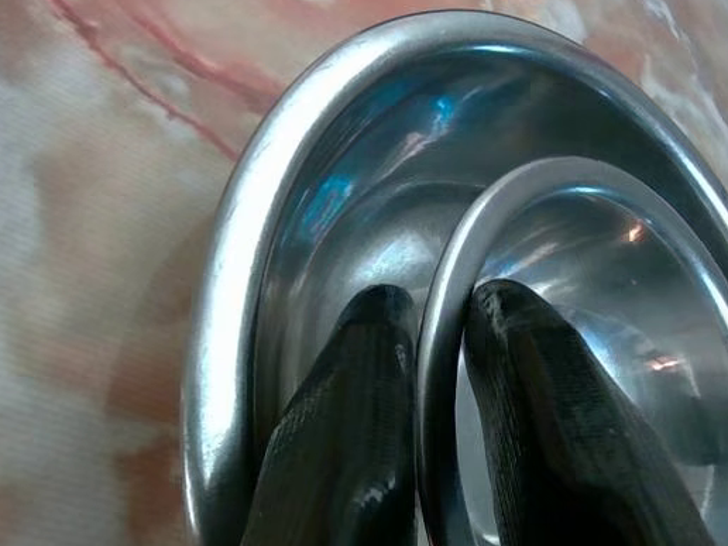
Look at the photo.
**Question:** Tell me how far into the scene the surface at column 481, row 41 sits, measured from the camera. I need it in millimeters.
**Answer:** Around 130 mm.

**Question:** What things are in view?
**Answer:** Two shiny metal bowls, one inside the other, two black gripper fingers and a patterned surface.

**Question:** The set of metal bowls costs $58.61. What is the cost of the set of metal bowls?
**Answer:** $58.61

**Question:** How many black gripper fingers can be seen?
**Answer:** Two

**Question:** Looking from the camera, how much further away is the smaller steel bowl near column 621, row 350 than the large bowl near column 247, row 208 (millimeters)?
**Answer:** 61 mm farther.

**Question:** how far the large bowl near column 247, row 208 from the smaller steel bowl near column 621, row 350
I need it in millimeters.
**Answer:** That's roughly 115 mm.

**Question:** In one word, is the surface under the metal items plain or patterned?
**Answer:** Patterned

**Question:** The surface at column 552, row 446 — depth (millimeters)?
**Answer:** Roughly 61 mm from the viewpoint.

